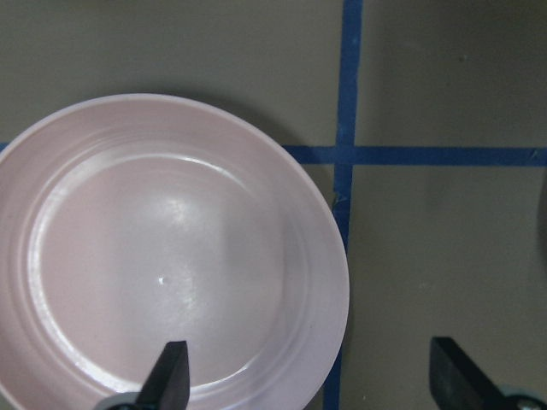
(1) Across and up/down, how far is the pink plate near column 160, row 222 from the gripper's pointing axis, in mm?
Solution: left: 78 mm, up: 41 mm
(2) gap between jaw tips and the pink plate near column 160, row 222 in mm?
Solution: roughly 111 mm
